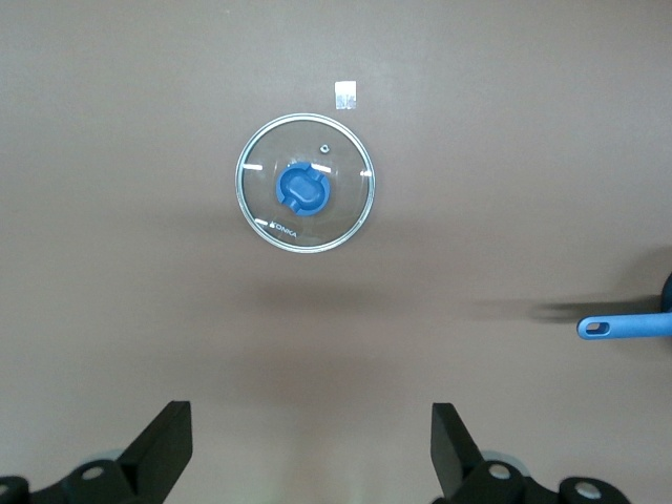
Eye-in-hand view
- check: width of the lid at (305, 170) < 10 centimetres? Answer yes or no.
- No
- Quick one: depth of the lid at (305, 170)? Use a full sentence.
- The picture puts the lid at (305, 170) at a depth of 46.2 centimetres.
